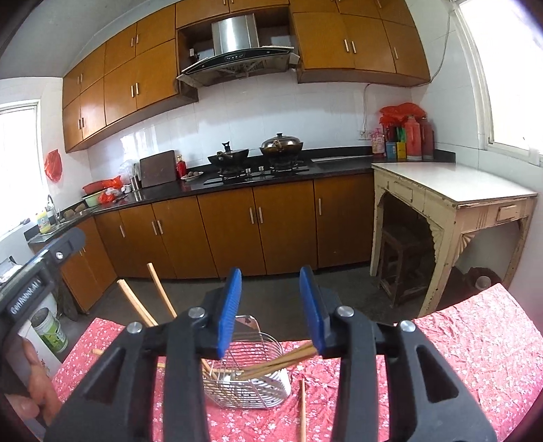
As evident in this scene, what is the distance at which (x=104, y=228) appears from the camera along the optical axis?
4.586ft

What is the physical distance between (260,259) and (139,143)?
5.240 ft

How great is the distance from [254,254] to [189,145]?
1.101m

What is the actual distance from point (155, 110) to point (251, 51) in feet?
3.077

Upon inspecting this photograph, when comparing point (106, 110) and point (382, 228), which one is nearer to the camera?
point (382, 228)

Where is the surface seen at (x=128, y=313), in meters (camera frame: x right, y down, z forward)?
(-1.029, 0.667, 1.163)

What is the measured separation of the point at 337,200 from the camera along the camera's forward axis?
1.252m

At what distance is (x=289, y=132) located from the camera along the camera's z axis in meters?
1.617

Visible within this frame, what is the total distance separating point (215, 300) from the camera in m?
0.088

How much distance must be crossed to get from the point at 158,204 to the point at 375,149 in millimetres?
1729

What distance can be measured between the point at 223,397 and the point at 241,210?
1.122 meters

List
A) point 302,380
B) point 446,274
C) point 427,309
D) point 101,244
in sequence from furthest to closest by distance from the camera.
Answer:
point 101,244, point 427,309, point 446,274, point 302,380

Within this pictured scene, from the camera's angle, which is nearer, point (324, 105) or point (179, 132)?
point (324, 105)

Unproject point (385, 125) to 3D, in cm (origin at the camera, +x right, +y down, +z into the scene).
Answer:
(94.4, -78.8, 144.3)

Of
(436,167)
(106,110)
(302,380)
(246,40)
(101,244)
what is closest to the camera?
(302,380)

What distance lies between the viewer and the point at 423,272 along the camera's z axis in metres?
1.052

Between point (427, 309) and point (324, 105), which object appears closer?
point (427, 309)

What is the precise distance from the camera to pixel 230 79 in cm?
141.4

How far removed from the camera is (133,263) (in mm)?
1514

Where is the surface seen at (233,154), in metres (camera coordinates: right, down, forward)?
(-0.251, -0.438, 1.331)

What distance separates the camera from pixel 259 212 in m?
1.302

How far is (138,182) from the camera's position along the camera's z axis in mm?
1746

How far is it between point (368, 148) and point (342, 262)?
996 mm
